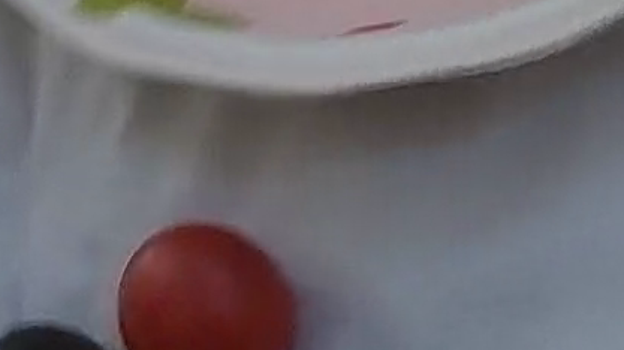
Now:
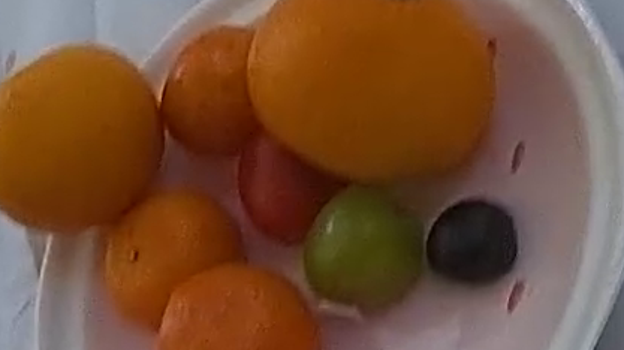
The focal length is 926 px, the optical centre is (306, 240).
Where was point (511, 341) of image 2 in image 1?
out of view
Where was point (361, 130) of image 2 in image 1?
out of view
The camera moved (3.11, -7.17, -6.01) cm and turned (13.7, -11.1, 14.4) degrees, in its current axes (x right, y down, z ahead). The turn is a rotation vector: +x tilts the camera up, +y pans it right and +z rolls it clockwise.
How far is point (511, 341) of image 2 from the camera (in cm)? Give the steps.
Match in image 1: out of view, so can't triangulate
Depth by eye ≈ 22.2 cm
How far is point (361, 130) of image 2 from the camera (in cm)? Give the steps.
Match in image 1: out of view, so can't triangulate
Depth by eye ≈ 22.5 cm
